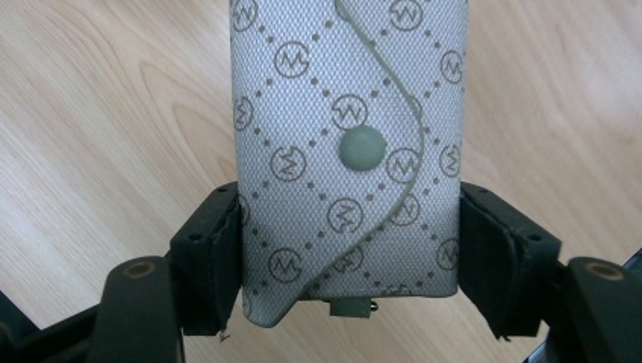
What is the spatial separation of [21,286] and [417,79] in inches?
8.79

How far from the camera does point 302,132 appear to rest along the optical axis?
0.078 metres

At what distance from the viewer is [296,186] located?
0.261ft

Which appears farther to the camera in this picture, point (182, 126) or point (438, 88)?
point (182, 126)

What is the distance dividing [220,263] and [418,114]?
0.188 feet

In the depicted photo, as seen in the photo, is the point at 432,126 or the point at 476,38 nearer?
the point at 432,126

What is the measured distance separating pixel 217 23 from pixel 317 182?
0.154 metres

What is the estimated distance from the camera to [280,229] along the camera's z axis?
0.081 meters

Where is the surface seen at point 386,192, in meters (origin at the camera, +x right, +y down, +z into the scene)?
(0.016, 0.003, 0.080)

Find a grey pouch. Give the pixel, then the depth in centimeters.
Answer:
(349,136), 7.7 centimeters

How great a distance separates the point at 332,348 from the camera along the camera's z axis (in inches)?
7.88

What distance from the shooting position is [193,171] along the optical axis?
18.8 cm

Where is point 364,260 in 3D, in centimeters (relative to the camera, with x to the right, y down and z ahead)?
(1.1, 2.0, 8.3)

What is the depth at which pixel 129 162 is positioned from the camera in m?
0.183

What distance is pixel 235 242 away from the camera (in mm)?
83

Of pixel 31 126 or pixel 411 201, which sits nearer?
pixel 411 201

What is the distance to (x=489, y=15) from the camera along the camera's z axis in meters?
0.211

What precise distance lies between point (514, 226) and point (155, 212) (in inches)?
6.98
